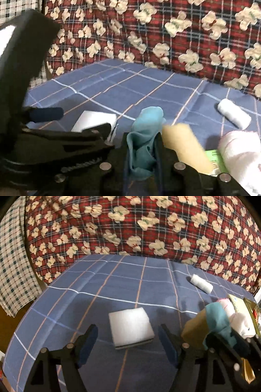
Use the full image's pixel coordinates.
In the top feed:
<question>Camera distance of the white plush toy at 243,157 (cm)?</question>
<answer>About 11.4 cm.</answer>
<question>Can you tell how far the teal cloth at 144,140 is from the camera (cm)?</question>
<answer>It's 10.7 cm away.</answer>
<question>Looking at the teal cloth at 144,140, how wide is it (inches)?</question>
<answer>I'd put it at 0.8 in.</answer>
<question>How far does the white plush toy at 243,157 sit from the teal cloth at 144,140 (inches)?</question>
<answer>Roughly 4.0 in.</answer>
